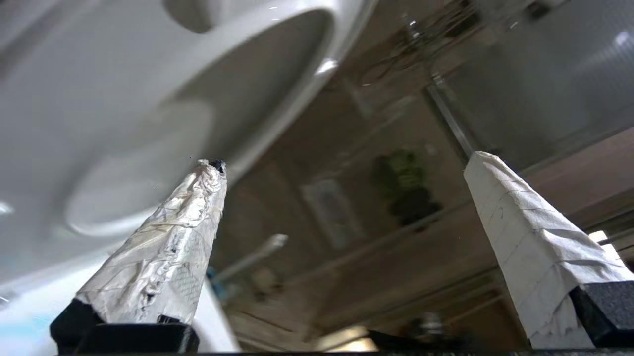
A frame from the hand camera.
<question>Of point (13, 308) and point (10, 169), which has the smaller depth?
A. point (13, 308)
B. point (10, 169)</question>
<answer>B. point (10, 169)</answer>
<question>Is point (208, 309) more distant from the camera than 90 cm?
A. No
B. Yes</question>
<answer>A. No</answer>
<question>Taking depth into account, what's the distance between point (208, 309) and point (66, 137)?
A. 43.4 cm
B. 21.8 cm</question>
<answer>A. 43.4 cm</answer>
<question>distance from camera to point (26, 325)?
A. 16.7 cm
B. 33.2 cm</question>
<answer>B. 33.2 cm</answer>
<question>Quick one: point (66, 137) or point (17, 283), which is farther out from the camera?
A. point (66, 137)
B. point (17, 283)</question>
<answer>B. point (17, 283)</answer>
